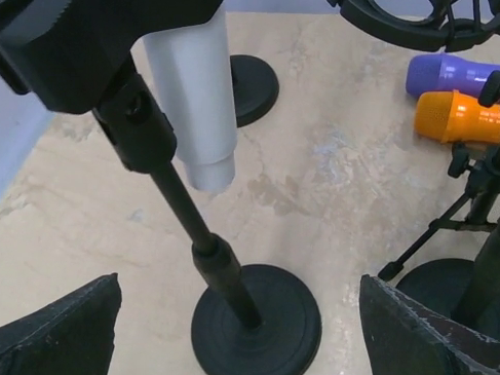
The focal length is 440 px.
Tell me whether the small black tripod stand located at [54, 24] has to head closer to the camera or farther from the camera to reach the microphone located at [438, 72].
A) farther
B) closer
A) farther
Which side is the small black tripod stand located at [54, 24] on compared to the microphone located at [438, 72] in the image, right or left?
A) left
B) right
A) left
